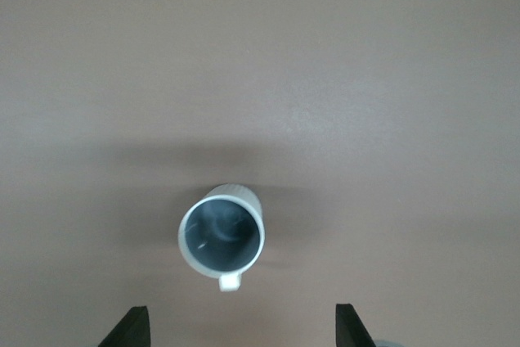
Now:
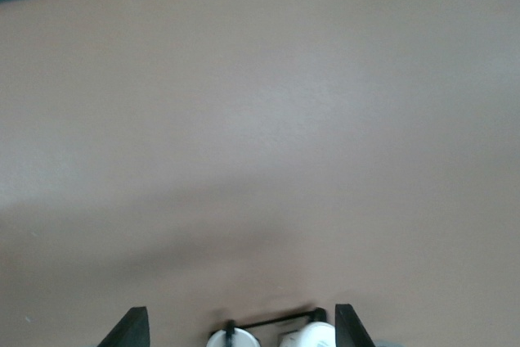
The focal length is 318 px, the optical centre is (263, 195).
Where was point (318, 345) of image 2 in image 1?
out of view
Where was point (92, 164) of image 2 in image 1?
[30, 164]
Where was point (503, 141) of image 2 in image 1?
out of view
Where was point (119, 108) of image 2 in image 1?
[82, 96]
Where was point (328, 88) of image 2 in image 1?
[387, 138]
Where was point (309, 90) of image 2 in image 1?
[360, 134]
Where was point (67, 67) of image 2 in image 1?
[16, 18]
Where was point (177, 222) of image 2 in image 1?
[131, 270]
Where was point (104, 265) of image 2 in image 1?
[21, 302]
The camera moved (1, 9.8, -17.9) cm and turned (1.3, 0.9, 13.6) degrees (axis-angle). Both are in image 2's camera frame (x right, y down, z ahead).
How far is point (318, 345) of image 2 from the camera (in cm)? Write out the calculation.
In image 1: out of view, so can't triangulate
Estimated depth ≈ 49.3 cm
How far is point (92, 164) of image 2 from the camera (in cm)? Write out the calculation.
In image 1: (30, 164)
Lens distortion: small
With the camera's turn undone = (30, 164) rotated by (-1.3, -0.9, -13.6) degrees = (22, 228)
Disparity in x = 22 - 92 = -70 px
Pixels from centre = 22 - 263 = -241 px
Depth = (focal length × move right - pixels from centre × move ahead) / disparity = (318 × 1 - (-241) × (-17.9)) / (-70) = (318 - 4313.9) / (-70) = -3995.9 / (-70) = 57.1 cm
